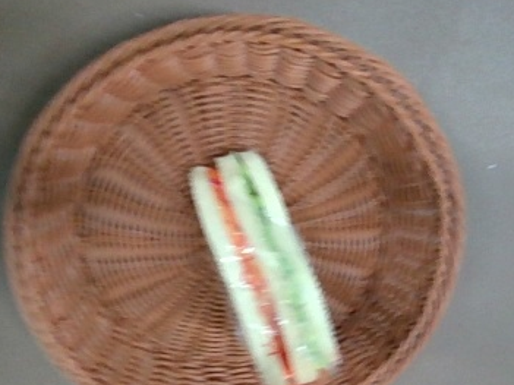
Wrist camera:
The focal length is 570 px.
Looking at the sandwich and the round reddish-brown wicker basket at 122,293, the one that is larger in real life is the round reddish-brown wicker basket.
Left/right direction to push the sandwich to the round reddish-brown wicker basket at 122,293: left.
